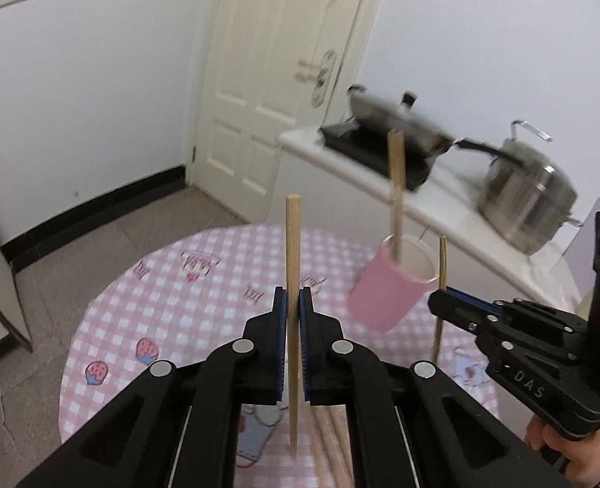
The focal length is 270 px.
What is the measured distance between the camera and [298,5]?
2.590 ft

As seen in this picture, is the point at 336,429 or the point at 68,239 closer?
the point at 336,429

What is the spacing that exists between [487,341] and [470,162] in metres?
0.921

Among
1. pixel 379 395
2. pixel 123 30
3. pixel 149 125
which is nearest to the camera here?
pixel 379 395

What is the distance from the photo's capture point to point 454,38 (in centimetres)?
58.5

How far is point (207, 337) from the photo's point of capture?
0.894 feet

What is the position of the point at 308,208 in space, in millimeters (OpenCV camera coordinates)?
(21, -86, 645)

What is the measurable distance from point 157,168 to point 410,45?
1.556 metres

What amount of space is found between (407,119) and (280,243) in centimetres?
39.8

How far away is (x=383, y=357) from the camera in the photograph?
1.007 feet

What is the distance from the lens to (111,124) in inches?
40.95

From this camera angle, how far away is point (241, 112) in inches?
48.35

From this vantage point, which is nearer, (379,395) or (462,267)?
(379,395)

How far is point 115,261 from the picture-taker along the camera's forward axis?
3.538ft

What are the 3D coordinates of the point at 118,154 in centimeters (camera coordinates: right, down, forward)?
(-102.5, -49.2, 118.8)

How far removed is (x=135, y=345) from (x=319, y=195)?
1.619ft

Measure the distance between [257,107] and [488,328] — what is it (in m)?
1.301

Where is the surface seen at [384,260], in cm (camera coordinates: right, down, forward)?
(9.5, 2.0, 28.8)

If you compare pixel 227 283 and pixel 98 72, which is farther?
pixel 98 72

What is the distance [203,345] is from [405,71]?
99.6cm

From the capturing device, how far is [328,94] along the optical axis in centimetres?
94.7

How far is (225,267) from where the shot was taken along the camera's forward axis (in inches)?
13.97

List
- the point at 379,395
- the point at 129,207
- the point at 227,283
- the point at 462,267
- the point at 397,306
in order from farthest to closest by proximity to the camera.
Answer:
the point at 129,207, the point at 462,267, the point at 227,283, the point at 397,306, the point at 379,395
